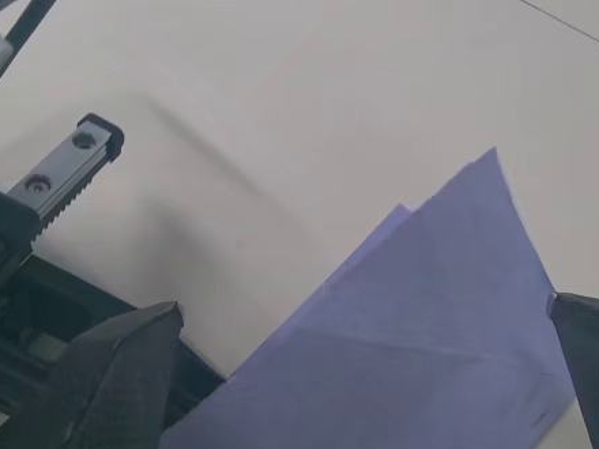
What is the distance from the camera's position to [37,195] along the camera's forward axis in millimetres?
130

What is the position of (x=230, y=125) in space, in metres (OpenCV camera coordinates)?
(-0.025, -0.036, 0.198)

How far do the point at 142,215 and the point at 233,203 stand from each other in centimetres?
3.0

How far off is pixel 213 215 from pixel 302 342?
0.06 meters

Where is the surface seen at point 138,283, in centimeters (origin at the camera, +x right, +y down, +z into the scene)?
(-4.9, 1.8, 16.2)

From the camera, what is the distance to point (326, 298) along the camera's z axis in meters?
0.14

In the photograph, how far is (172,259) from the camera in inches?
6.60

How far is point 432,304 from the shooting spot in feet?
0.44

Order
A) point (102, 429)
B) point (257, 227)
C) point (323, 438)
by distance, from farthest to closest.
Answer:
point (257, 227)
point (323, 438)
point (102, 429)

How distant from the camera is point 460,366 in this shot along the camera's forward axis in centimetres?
12.8

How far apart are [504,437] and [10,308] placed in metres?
0.12

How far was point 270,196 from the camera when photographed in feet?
0.59

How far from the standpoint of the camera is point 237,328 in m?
0.14

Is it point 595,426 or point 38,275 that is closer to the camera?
point 595,426

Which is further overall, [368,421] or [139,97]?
[139,97]

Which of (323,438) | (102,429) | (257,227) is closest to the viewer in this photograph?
(102,429)

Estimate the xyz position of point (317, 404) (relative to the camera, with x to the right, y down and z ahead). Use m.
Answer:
(0.004, 0.043, 0.123)

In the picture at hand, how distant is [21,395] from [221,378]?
0.04m

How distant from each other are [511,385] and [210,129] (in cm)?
13.2

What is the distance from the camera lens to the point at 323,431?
120mm

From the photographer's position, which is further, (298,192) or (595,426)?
(298,192)

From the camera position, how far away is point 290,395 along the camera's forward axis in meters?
0.12

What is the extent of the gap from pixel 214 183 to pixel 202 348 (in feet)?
0.21
